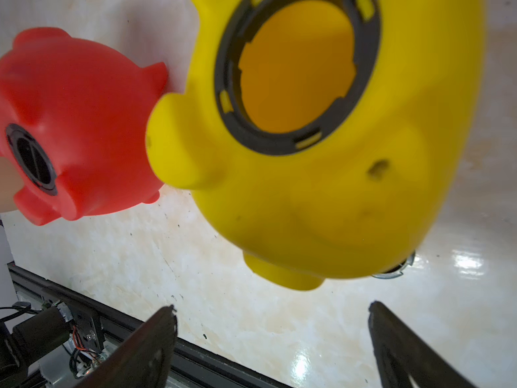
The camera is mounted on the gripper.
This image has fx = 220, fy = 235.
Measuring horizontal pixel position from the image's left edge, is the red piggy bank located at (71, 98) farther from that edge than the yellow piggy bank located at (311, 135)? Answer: no
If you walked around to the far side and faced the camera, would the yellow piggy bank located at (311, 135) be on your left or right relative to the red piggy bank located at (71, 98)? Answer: left
